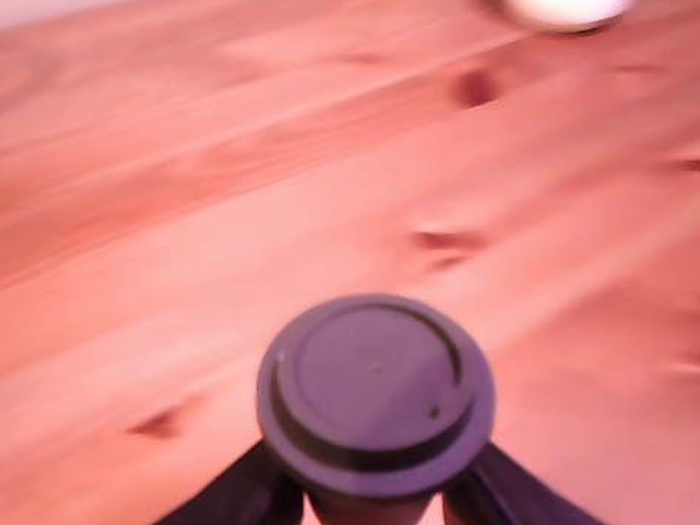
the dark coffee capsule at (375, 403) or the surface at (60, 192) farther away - the surface at (60, 192)
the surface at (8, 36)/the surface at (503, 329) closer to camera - the surface at (503, 329)
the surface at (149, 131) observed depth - 14.5 in
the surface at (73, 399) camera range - 9.7 in
